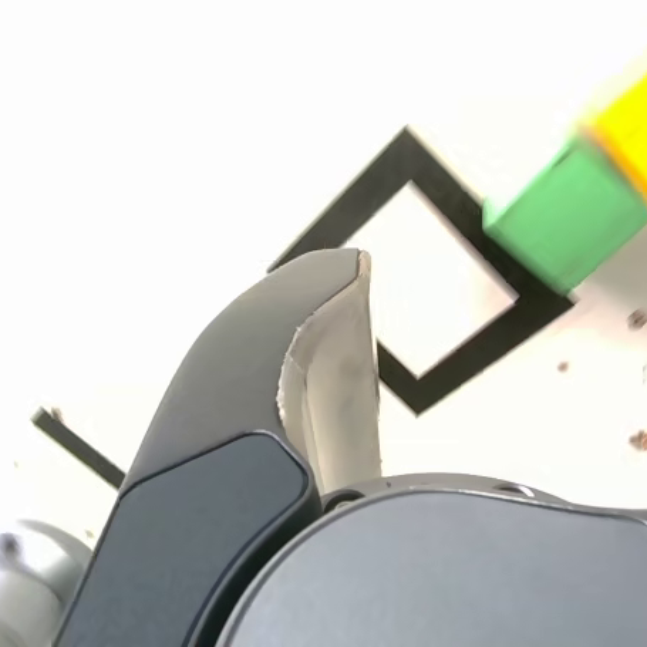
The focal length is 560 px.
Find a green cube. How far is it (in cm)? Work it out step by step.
Position in the image: (579, 209)
Edge pixels: (534, 181), (603, 260)
Size in pixels = sqrt((603 - 534)**2 + (260 - 181)**2) = 105 px
Physical size ~ 3.8 cm
Depth = focal length * physical size / size in pixels = 560 * 3.8 / 105 = 20.3 cm
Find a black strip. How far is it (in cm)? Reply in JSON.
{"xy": [61, 434], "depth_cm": 33.7}
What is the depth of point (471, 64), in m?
0.210
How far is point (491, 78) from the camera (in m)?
0.210
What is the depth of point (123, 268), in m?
0.278
